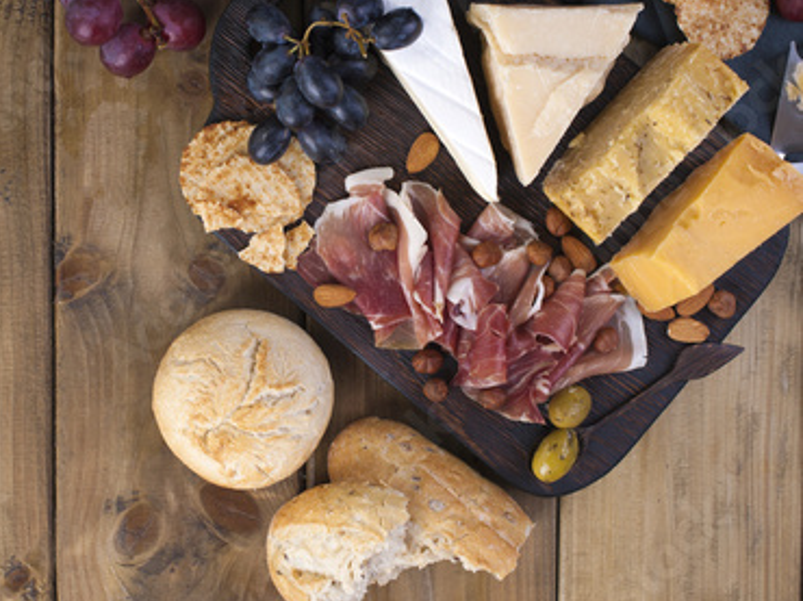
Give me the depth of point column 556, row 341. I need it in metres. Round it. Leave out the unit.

0.63

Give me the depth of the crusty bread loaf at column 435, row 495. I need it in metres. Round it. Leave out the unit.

0.63

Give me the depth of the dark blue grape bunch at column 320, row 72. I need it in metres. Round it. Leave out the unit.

0.58

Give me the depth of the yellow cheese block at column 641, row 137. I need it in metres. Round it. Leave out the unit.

0.62

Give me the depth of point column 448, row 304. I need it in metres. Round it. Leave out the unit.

0.63

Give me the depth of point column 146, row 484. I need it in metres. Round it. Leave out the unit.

0.67

